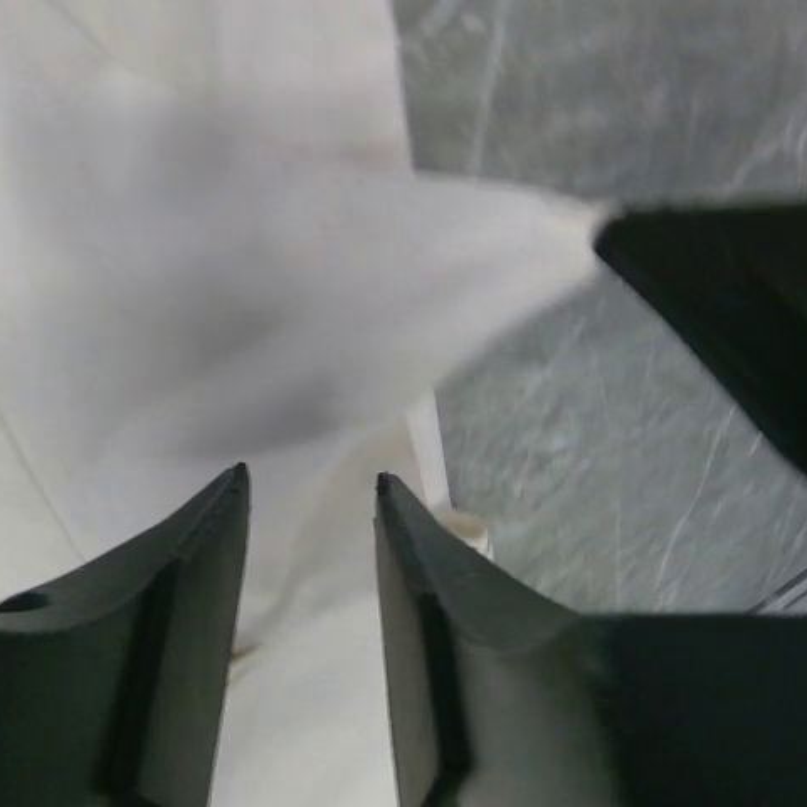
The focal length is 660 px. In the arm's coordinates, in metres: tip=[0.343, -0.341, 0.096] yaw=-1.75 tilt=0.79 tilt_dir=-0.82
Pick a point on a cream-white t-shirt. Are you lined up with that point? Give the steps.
Cream-white t-shirt: pixel (54, 253)
Where the gripper would land if lowered vertically: (202, 409)
Offset right in the image ~ -0.040 m
Offset up in the image ~ 0.050 m
Image right, in the arm's axes = (cos(yaw), sin(yaw)) = (cos(-1.75), sin(-1.75)) = (-0.178, -0.984)
Image up, in the arm's axes = (-sin(yaw), cos(yaw)) = (0.984, -0.178)
Move = offset right * image right + offset up * image up = -0.040 * (-0.178, -0.984) + 0.050 * (0.984, -0.178) = (0.056, 0.030) m
Target = tip + move = (0.343, -0.341) + (0.056, 0.030) = (0.399, -0.311) m
Length of the move = sqrt(0.056**2 + 0.030**2) = 0.064 m
Lined up (within 0.02 m)? 0.064 >= 0.02, so no
